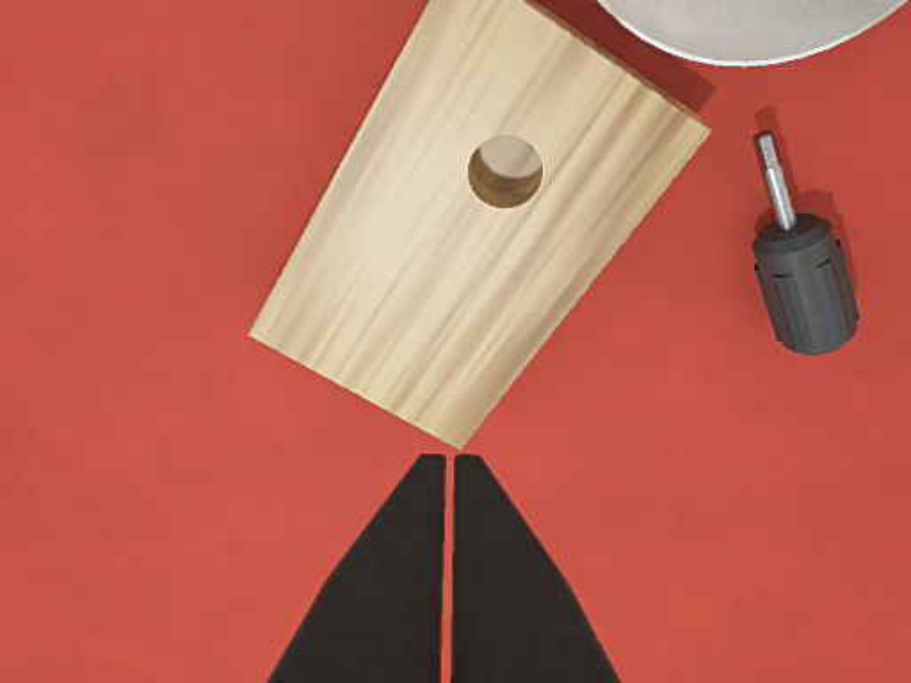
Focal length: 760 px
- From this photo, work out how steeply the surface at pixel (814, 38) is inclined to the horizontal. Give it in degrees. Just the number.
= 66
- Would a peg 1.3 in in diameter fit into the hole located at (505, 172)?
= nope
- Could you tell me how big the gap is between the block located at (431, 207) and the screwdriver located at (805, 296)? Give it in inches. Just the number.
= 0.6
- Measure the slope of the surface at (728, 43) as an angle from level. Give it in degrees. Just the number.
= 62
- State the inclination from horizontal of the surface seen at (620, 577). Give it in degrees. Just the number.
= 0
